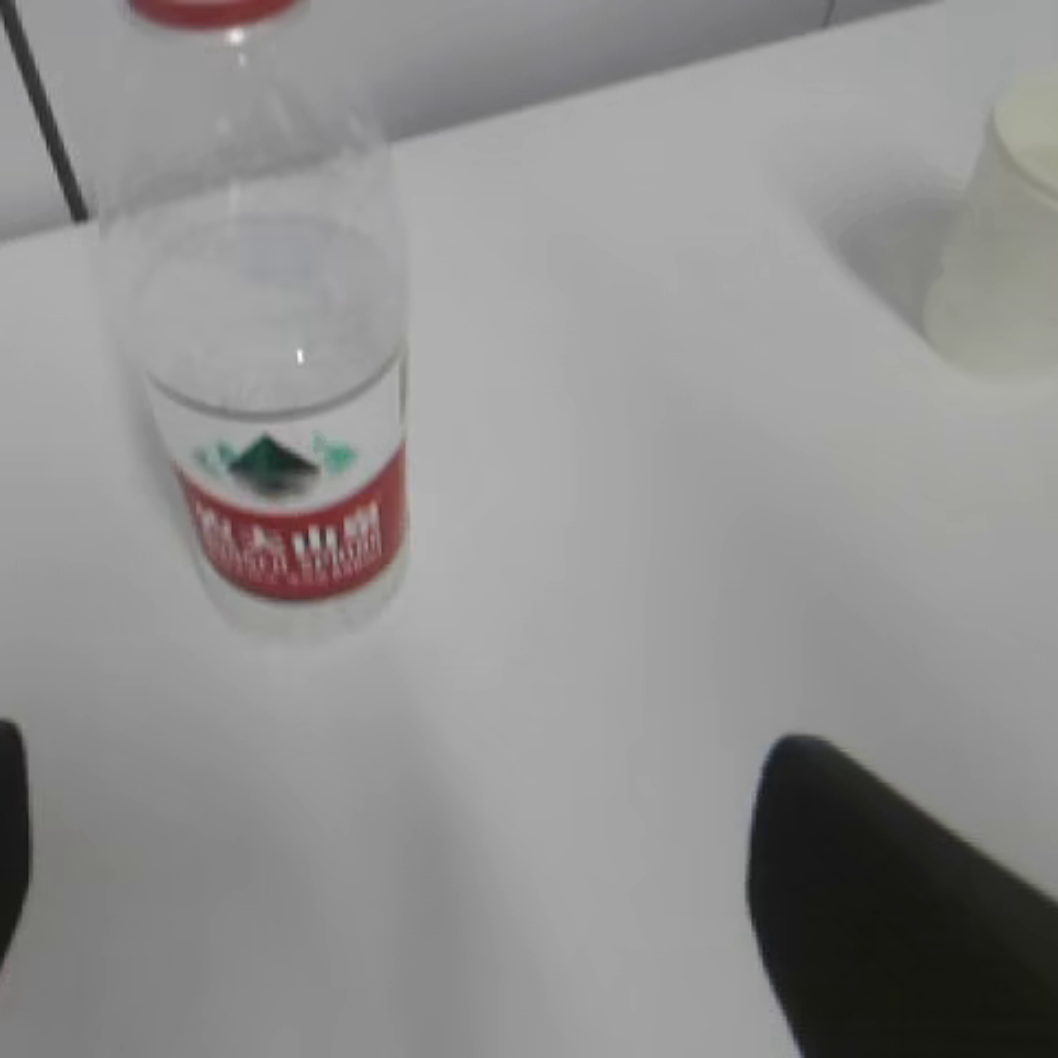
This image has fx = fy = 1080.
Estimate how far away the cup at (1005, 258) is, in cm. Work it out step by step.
Physical size ≈ 9.3 cm
Edge pixels: (1005, 98), (1005, 373)
Size in pixels = 373 - 98 = 275 px
Distance from the camera = focal length * physical size / size in pixels = 1080 * 9.3 / 275 = 36.5 cm
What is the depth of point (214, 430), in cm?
24.0
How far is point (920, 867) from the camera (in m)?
0.090
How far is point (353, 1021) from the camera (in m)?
0.274
